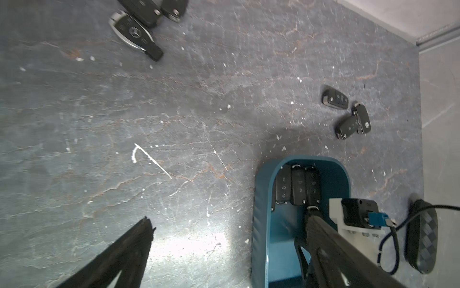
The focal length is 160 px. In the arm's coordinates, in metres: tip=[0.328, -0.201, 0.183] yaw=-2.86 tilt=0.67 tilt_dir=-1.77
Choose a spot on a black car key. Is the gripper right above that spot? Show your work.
Black car key: at (334, 98)
Spot straight below the gripper: (192, 185)
Gap right in the picture ≈ 0.289 m
Gap up in the picture ≈ 0.155 m
Picture right, in the arm's axes = (cos(yaw), sin(yaw)) = (cos(-2.86), sin(-2.86)) = (-0.961, -0.278)
Picture up, in the arm's axes = (-sin(yaw), cos(yaw)) = (0.278, -0.961)
Move = gap right * picture right + gap up * picture up = 0.289 * (-0.961, -0.278) + 0.155 * (0.278, -0.961) = (-0.235, -0.229) m
Goal = tip + move = (0.328, -0.201) + (-0.235, -0.229) = (0.093, -0.430) m
Length of the move = sqrt((-0.235)^2 + (-0.229)^2) = 0.328 m
Lined up (within 0.02 m)? 0.328 >= 0.02, so no
